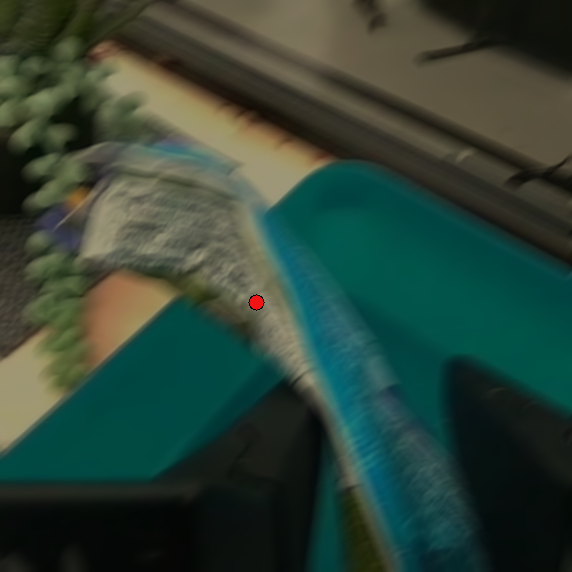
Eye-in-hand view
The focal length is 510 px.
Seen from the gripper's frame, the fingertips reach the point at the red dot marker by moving 25 mm left, 21 mm up and 11 mm back.
